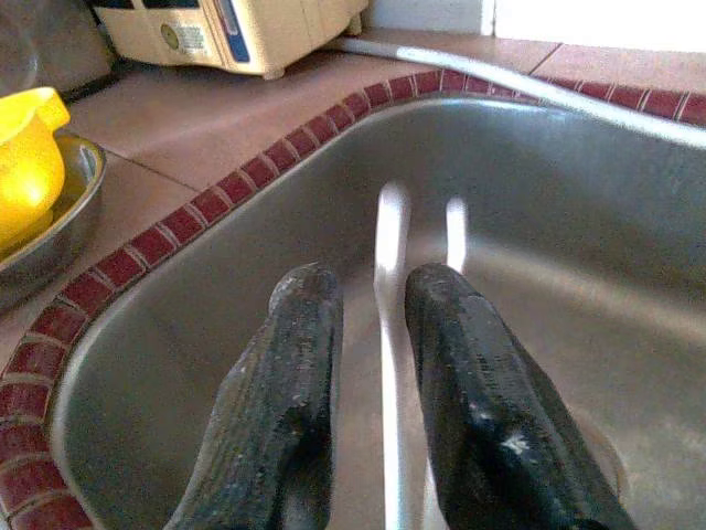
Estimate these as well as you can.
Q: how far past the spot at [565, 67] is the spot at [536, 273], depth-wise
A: 5 cm.
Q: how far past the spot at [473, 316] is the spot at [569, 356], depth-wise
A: 24 cm.
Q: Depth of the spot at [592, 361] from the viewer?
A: 31 cm.
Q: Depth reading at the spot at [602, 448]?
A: 27 cm.
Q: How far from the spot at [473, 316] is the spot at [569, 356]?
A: 29 cm.
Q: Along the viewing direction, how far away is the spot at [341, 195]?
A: 32 cm.
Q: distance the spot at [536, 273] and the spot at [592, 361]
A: 8 cm.
